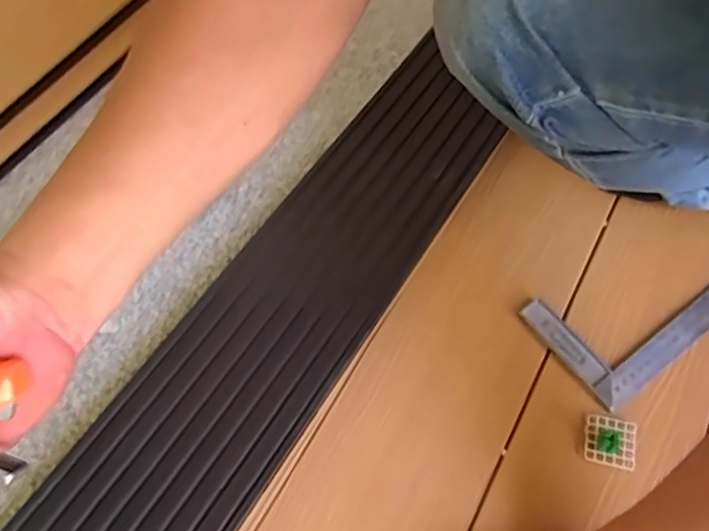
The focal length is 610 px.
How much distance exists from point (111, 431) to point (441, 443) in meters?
0.278

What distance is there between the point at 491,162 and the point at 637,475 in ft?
1.159

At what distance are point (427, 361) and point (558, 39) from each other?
322 mm

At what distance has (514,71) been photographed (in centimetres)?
34.5

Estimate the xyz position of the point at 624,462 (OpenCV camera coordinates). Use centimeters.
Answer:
(23.2, 16.9, 50.7)

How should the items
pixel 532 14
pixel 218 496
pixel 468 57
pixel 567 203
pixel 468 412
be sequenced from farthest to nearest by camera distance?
pixel 567 203 > pixel 468 412 > pixel 218 496 > pixel 468 57 > pixel 532 14

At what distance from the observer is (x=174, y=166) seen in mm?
342

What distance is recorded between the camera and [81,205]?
0.324m

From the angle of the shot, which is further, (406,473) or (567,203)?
(567,203)

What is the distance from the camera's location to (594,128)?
1.191 ft

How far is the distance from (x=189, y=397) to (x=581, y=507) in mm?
345

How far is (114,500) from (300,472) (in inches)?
5.71

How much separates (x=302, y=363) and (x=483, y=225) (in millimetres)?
246

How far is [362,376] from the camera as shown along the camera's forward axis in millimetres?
561

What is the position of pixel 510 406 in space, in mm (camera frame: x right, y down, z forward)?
(142, 129, 545)

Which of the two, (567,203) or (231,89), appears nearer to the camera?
(231,89)

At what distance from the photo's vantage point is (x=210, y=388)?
53.5 centimetres

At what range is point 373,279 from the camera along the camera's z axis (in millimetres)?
584

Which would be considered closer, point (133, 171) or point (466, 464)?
point (133, 171)

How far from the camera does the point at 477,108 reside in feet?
2.256

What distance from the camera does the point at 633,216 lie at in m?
0.645

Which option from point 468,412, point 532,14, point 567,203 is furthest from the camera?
point 567,203

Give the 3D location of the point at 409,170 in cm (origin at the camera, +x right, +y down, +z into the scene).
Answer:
(6.0, -10.2, 64.8)
